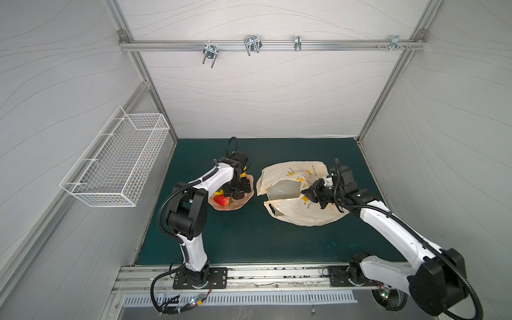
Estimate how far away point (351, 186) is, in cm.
63.6
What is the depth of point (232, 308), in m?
0.693
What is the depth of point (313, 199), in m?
0.738
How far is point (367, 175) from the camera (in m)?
1.095
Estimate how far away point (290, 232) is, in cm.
89.9
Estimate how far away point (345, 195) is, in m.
0.629
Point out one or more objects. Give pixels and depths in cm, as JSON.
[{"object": "white wire basket", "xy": [115, 169], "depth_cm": 70.0}, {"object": "white vent strip", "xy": [156, 300], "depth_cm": 71.3}, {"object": "aluminium base rail", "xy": [130, 280], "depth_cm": 75.8}]
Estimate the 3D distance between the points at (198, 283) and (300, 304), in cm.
37.3
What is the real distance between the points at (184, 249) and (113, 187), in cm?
33.8
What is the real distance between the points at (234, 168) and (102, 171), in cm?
44.0
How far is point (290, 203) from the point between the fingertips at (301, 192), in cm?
8.7
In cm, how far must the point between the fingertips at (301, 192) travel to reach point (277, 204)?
12.6
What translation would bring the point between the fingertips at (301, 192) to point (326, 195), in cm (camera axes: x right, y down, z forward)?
6.6, -0.9, -11.6
